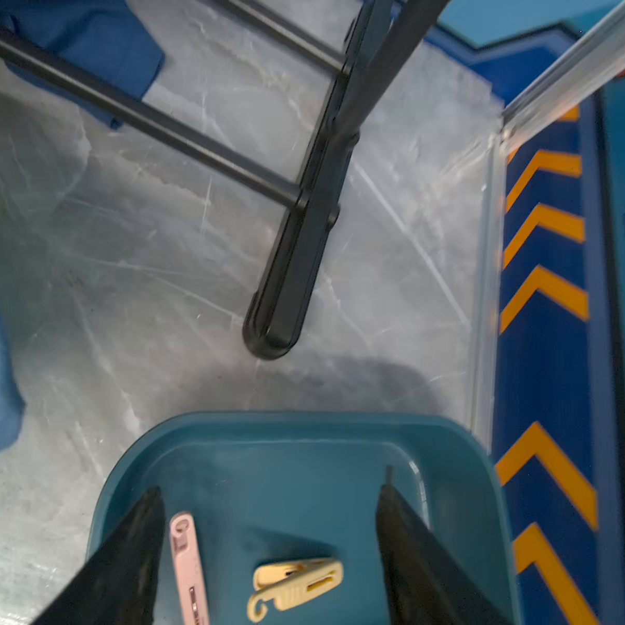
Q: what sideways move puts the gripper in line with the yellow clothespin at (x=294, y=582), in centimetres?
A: 1.3cm to the right
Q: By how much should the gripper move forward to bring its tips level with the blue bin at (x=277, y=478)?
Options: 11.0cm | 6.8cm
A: 11.0cm
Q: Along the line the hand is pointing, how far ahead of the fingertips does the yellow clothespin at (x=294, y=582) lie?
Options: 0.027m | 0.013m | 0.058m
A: 0.058m
